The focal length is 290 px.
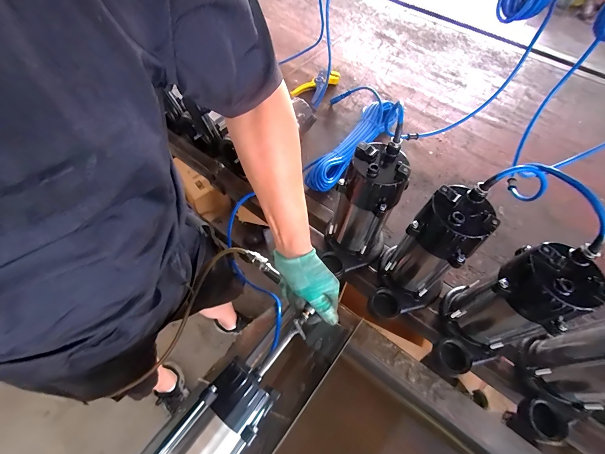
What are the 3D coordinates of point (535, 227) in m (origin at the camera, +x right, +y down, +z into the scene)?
(0.522, 0.001, 0.654)

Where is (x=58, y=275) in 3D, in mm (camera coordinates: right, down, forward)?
(-214, 43, 256)

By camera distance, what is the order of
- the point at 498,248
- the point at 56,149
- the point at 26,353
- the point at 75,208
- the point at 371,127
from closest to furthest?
the point at 56,149 → the point at 75,208 → the point at 26,353 → the point at 498,248 → the point at 371,127

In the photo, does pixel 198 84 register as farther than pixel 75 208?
Yes

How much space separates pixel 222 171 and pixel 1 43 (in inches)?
22.46

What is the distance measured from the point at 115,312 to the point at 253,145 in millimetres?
260

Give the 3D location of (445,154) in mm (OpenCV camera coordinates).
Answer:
(373, -190, 763)

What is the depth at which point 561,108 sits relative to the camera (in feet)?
2.950

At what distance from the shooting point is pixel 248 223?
135.6 cm

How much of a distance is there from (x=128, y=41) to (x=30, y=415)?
1489mm

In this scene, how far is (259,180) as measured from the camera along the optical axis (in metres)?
0.417

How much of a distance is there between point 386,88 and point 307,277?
73.3cm

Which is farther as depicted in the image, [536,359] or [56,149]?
[536,359]

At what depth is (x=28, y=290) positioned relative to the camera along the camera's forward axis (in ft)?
0.812

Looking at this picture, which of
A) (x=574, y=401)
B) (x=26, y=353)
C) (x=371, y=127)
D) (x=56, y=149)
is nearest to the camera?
(x=56, y=149)

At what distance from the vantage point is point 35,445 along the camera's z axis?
1.019 metres

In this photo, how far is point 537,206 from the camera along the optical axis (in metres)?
0.678

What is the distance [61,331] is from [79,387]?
0.987 feet

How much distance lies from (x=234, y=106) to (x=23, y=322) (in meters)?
0.306

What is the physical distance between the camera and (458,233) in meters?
0.372

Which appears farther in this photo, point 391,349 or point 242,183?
point 242,183

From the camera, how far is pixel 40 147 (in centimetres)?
17.5

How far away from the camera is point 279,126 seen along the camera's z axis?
38.2cm
